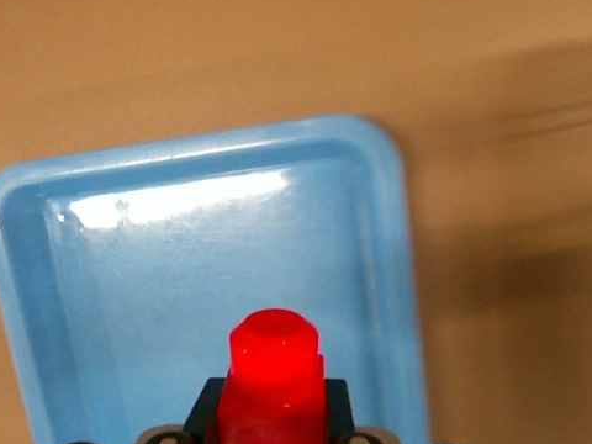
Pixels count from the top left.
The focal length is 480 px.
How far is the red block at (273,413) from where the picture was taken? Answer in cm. 12.9 cm.
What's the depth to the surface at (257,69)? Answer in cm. 29.2 cm.
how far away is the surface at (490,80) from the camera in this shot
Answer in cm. 27.9 cm.
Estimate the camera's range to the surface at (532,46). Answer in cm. 27.5 cm.
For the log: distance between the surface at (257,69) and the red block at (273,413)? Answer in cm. 21.9 cm.
